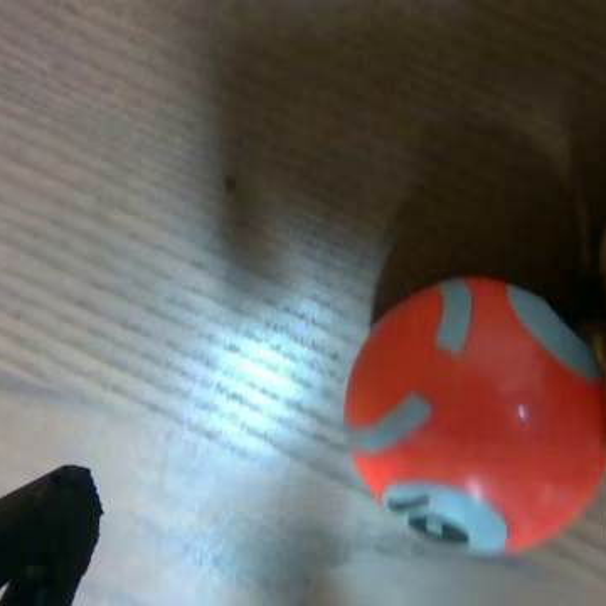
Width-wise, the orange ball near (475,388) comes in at 55 millimetres.
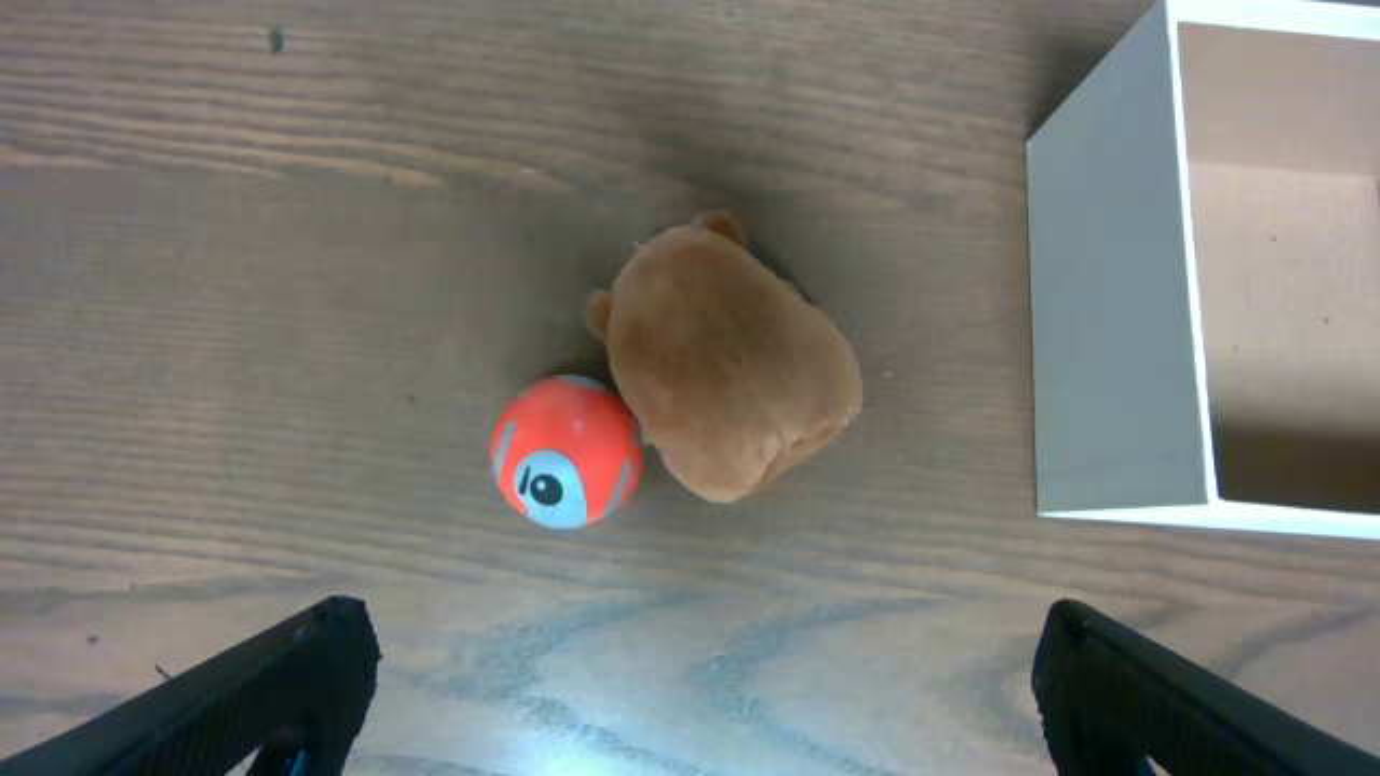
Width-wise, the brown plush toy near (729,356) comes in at 72 millimetres.
